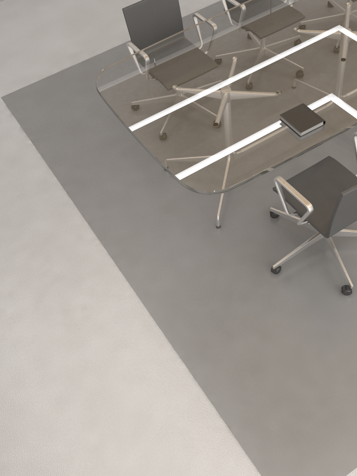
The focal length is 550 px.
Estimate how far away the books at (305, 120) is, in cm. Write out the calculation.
Edges: (280, 114), (324, 123)
Actual size ~ 24.1 cm
Size in the image = sqrt((324 - 280)**2 + (123 - 114)**2) = 45 px
Distance from the camera = focal length * actual size / size in the image = 550 * 24.1 / 45 = 294.6 cm
